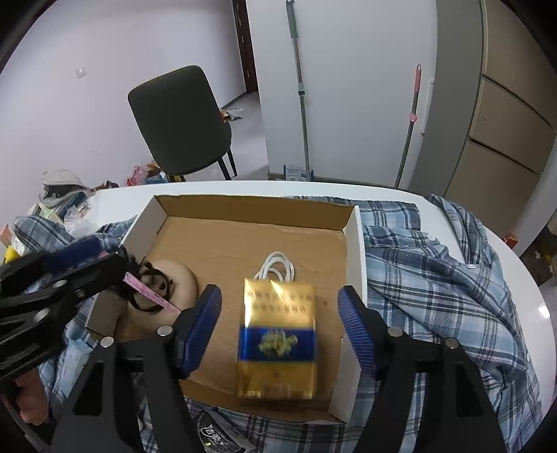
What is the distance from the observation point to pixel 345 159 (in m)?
1.219

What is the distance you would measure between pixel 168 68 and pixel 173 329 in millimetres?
2609

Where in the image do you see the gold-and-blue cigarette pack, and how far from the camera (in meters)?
[277, 340], 0.130 meters

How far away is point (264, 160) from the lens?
5.769 feet

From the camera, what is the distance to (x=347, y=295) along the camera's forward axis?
0.103 m

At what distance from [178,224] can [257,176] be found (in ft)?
4.658

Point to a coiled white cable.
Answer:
(277, 265)

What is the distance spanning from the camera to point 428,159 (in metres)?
0.873

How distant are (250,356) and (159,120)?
0.956m

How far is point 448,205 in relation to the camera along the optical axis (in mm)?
229

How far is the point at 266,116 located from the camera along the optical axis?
3.727 ft

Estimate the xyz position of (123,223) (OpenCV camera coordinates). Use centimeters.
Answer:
(-23.2, -1.4, 26.3)

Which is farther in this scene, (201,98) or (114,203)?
(201,98)

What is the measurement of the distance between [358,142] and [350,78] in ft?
1.277

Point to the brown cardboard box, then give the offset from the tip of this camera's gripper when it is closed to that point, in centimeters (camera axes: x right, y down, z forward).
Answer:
[352, 240], offset (6.8, -2.9, 6.0)

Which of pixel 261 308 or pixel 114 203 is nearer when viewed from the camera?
pixel 261 308

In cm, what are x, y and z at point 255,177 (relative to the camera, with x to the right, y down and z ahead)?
(-16.7, -42.6, 161.1)

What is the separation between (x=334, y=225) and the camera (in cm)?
21.8

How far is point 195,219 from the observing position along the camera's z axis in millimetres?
255

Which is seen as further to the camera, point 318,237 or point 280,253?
point 318,237
